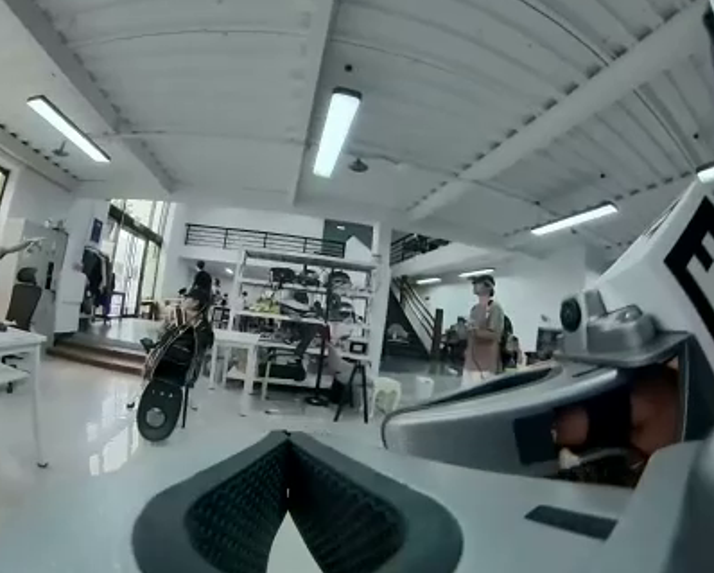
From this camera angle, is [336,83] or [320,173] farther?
[320,173]

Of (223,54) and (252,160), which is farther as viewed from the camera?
(252,160)

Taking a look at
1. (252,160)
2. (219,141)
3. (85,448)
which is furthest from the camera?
(252,160)

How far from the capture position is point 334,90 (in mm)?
1597

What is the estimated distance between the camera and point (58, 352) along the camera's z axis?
227.7 centimetres

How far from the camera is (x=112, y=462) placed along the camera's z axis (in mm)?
1022

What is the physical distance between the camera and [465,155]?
281.9cm

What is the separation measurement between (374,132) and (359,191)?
1.38m

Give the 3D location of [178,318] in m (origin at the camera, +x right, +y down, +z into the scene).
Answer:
(-1.338, 0.243, 1.753)

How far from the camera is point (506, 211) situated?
402.0 cm

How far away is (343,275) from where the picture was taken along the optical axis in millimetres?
3678

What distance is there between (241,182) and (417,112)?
258.8 cm

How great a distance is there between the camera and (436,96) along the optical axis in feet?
6.60

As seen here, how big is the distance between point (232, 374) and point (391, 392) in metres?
2.00

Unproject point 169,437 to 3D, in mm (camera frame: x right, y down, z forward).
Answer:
(-1355, 1161, 1546)

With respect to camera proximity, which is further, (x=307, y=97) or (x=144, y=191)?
(x=144, y=191)

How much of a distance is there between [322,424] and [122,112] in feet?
12.41

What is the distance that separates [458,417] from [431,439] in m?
0.01

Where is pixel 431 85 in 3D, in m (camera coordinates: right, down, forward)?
(0.646, -1.539, 1.900)

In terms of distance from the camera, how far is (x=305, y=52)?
1583 millimetres

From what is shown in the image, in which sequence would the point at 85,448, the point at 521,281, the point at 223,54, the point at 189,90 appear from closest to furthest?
the point at 85,448 < the point at 223,54 < the point at 189,90 < the point at 521,281

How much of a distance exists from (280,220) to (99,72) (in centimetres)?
346.3

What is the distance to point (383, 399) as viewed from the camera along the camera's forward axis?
3.12m
